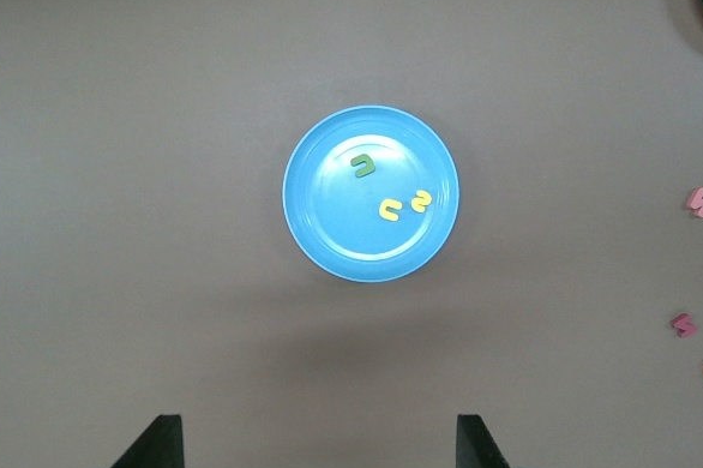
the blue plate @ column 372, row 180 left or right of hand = right
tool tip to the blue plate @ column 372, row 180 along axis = 38.1 centimetres
